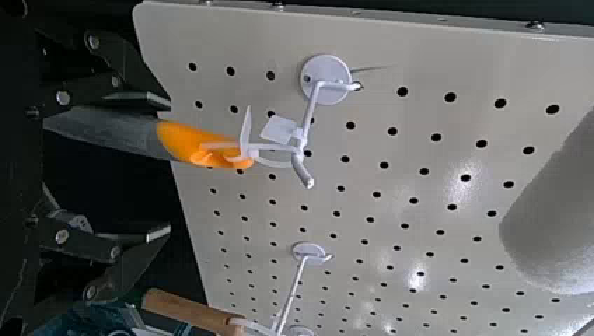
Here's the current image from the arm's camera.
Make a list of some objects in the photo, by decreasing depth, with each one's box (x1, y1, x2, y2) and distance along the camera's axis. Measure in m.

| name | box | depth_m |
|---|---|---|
| white metal hook | [228, 242, 333, 336] | 0.304 |
| wooden-handled tool | [141, 288, 244, 336] | 0.256 |
| white pegboard | [134, 3, 594, 336] | 0.224 |
| white metal hook | [202, 55, 363, 189] | 0.196 |

